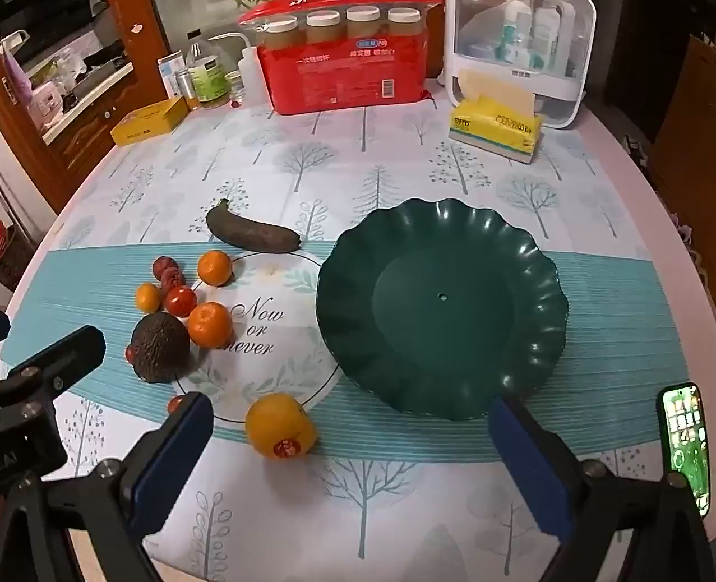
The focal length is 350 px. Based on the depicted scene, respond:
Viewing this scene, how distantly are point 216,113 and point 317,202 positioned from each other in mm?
422

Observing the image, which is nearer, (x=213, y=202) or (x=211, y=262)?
(x=211, y=262)

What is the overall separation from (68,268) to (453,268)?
56.7 cm

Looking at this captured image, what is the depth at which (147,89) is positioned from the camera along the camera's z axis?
673 mm

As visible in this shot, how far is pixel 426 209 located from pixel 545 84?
0.35 m

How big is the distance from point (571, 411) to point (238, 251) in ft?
1.28

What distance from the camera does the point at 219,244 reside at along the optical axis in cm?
39.4

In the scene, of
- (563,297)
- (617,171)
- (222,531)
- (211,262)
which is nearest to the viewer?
(222,531)

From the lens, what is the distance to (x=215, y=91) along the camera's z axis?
0.61 metres

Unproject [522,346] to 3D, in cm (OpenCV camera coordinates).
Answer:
(14.6, 4.9, 27.8)

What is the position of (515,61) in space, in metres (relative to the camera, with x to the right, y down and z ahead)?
(0.259, -0.375, 0.424)

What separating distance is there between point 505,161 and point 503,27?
0.958 ft

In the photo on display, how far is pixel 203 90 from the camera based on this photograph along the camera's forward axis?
0.60 meters

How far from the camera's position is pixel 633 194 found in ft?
1.32

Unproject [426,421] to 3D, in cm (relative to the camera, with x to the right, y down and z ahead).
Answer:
(5.7, 10.7, 26.3)

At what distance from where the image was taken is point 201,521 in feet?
0.72

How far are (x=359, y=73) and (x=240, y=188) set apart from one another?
28.5 cm

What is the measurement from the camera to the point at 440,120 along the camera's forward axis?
520 mm

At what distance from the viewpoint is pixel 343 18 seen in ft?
1.37

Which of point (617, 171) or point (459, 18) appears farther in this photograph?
point (617, 171)

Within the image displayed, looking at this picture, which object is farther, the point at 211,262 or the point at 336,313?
the point at 211,262

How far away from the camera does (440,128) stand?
19.90 inches

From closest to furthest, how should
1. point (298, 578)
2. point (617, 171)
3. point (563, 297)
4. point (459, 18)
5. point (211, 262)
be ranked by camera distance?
1. point (298, 578)
2. point (563, 297)
3. point (211, 262)
4. point (459, 18)
5. point (617, 171)
